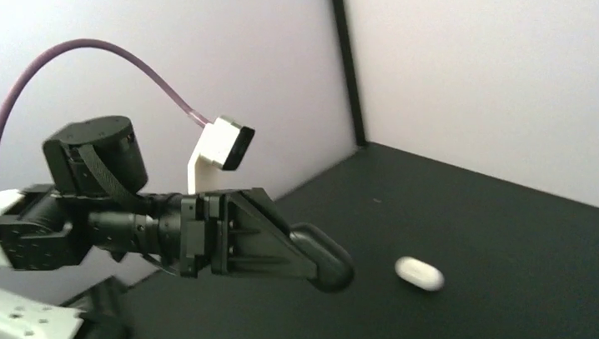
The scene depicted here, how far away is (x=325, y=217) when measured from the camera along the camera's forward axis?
76.6 centimetres

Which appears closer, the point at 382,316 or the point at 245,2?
the point at 382,316

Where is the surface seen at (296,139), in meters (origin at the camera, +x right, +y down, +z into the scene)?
(-0.009, -0.078, 0.940)

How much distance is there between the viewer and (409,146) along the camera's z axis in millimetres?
936

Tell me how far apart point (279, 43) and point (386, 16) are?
246 mm

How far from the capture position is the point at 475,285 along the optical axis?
1.793 ft

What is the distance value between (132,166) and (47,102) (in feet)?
1.44

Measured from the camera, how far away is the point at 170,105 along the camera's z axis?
2.360ft

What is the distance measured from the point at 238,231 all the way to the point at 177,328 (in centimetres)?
40.3

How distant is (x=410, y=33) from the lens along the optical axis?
77.7 centimetres

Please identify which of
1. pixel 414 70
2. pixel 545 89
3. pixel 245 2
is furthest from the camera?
pixel 414 70

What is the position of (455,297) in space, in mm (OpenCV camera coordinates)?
(225, 186, 537)

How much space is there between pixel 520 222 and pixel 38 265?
69.3cm

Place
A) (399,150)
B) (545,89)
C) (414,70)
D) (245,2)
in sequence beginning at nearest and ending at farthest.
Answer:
(545,89) → (245,2) → (414,70) → (399,150)

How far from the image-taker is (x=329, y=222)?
748mm

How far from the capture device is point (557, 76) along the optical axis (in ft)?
1.98

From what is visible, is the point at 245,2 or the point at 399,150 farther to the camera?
the point at 399,150

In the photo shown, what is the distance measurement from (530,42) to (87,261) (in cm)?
91.0

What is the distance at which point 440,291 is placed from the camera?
549mm

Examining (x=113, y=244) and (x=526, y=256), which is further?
(x=526, y=256)

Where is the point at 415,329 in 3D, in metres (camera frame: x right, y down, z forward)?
(0.159, 0.220, 0.505)

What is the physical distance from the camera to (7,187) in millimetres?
592

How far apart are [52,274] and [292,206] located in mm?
504
